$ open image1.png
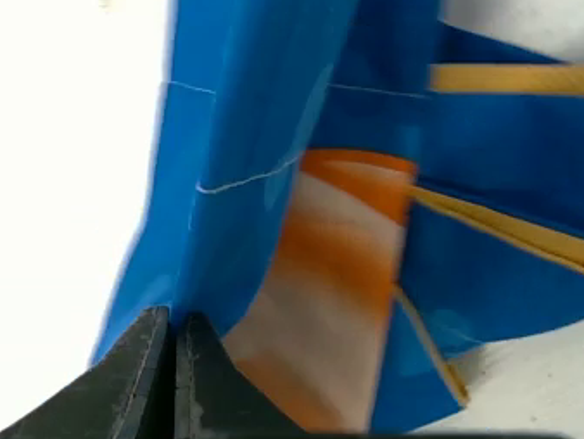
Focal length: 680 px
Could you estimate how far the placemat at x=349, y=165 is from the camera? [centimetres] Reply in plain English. 24.8 cm from the camera.
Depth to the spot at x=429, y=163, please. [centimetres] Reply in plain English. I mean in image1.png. It's roughly 24.1 cm from the lens.
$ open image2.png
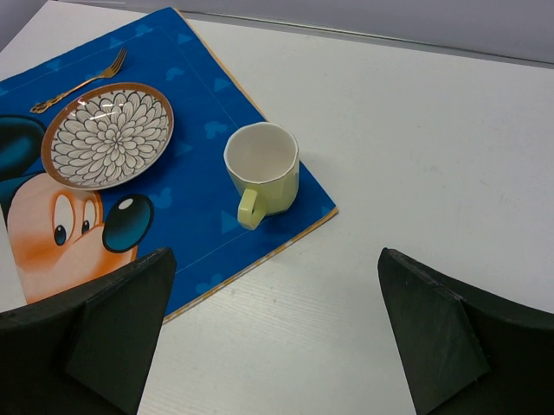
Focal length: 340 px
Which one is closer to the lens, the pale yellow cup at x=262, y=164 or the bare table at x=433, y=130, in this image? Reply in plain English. The closer one is the pale yellow cup.
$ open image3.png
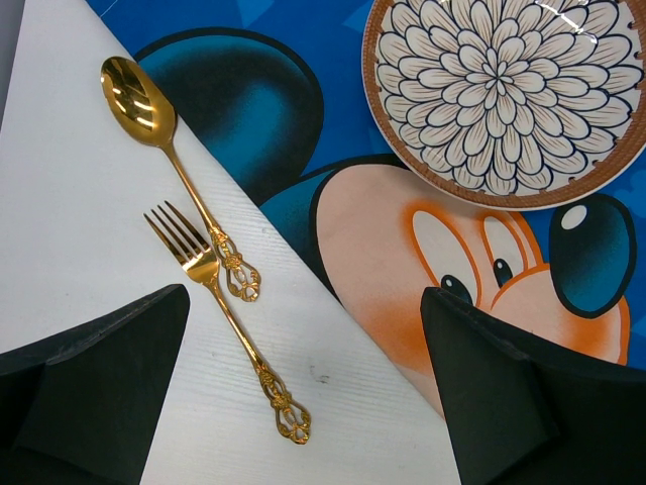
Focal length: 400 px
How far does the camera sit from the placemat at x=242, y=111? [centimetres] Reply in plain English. 30.0 cm from the camera.
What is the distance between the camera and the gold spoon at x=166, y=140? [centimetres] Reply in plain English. 30.0 cm, roughly.
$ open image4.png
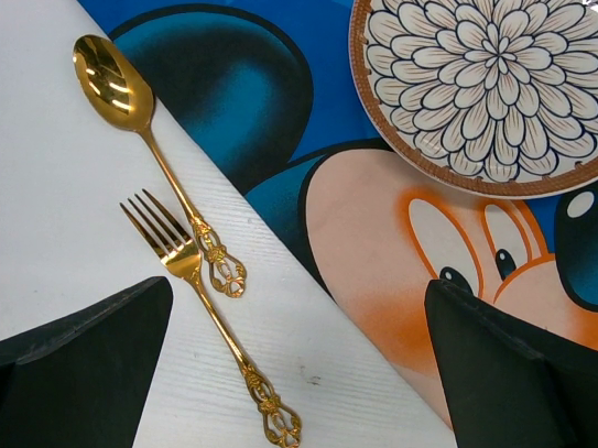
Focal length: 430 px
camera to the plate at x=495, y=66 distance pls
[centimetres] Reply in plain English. Its depth is about 29.4 cm.
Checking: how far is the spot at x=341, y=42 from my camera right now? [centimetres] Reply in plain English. 30.8 cm from the camera.
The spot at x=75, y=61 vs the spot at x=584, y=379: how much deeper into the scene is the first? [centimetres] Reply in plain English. 23.5 cm, approximately.
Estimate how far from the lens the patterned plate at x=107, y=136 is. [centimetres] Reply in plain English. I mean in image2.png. The patterned plate at x=107, y=136 sits about 54.3 cm away.
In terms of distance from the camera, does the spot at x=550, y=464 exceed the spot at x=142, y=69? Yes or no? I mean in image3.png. No
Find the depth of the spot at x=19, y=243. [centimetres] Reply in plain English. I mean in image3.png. That's 30.6 cm.
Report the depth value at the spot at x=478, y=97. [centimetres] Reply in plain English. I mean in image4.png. Roughly 29.2 cm from the viewpoint.
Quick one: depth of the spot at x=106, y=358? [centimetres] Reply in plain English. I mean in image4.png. The camera is 10.4 cm from the spot at x=106, y=358.
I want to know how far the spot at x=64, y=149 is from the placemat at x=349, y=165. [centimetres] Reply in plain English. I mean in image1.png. Roughly 15.5 cm in a straight line.
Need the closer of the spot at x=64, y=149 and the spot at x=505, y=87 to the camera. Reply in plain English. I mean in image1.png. the spot at x=505, y=87
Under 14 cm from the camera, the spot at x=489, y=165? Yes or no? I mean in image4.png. No
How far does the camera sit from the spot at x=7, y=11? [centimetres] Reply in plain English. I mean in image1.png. Somewhere near 32.0 cm.
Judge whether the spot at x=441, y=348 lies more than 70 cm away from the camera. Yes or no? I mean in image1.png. No
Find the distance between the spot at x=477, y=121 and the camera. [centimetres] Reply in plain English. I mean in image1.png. I'd estimate 23.4 cm.
